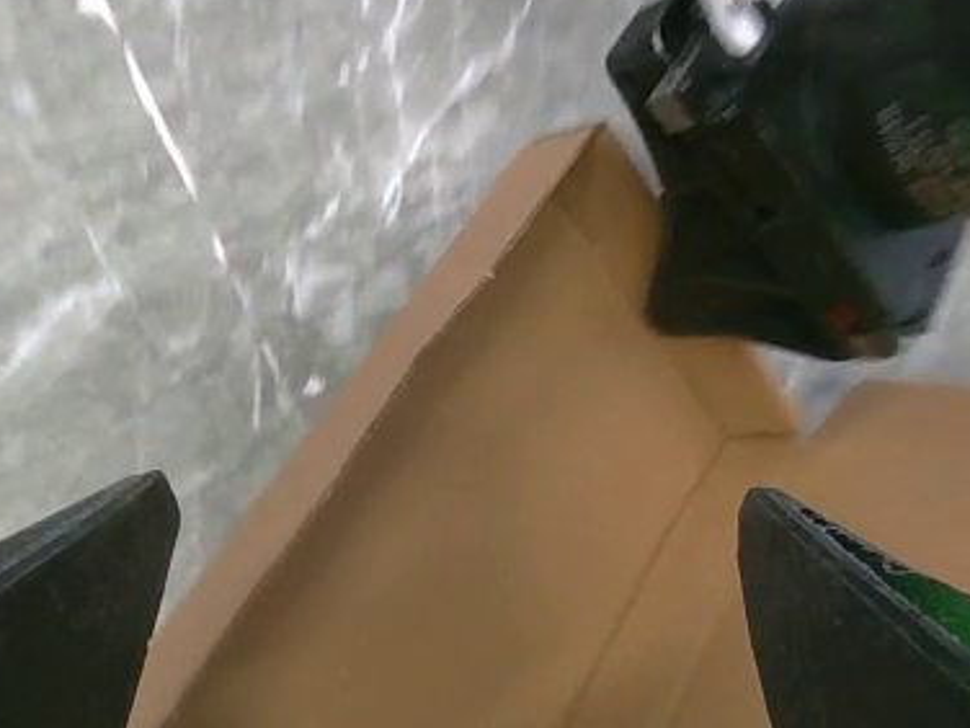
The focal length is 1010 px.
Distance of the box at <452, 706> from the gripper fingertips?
Approx. 6.3 inches
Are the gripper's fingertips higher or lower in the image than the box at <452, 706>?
Higher
